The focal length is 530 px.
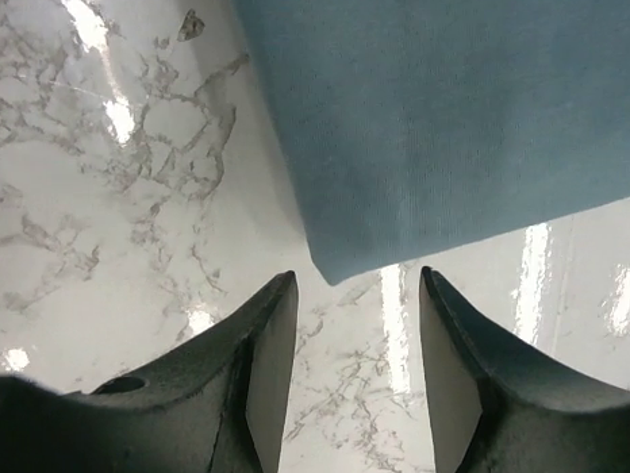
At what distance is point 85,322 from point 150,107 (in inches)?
3.32

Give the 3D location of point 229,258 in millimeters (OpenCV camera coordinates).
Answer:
(-30, 8, 190)

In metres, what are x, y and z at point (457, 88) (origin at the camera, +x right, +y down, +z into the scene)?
(0.040, -0.041, 0.144)

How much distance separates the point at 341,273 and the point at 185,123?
0.068 metres

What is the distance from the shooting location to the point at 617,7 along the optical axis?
13.9 cm

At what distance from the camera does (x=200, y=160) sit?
0.167 m

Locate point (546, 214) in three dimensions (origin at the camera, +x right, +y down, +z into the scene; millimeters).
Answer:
(77, -7, 170)

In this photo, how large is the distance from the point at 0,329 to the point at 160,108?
0.098 metres

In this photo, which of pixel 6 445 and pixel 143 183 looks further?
pixel 143 183

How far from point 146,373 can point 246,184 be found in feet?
0.331

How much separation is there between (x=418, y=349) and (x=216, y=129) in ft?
0.444

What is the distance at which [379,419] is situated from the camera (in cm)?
26.0

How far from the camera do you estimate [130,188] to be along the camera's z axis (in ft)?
0.552

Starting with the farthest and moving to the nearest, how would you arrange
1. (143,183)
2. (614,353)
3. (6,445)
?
(614,353), (143,183), (6,445)

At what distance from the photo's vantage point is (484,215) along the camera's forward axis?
0.547 ft

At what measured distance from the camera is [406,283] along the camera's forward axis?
8.39 inches

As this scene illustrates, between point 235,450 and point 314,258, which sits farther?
point 314,258

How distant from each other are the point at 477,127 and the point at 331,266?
0.211 ft

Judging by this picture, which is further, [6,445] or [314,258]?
[314,258]

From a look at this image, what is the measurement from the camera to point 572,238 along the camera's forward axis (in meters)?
0.217

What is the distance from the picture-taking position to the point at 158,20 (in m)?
0.142

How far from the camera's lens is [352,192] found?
16.0cm

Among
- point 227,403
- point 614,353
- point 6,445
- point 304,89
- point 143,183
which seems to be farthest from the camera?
point 614,353
